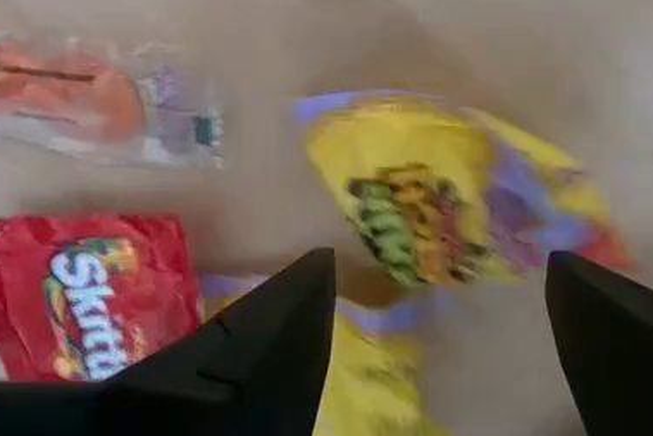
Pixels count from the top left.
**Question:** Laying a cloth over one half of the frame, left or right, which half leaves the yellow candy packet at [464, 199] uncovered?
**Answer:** left

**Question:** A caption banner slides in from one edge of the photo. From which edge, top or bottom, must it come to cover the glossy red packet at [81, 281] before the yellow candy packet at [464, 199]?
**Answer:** bottom

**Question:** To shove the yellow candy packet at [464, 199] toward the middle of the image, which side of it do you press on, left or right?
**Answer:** right

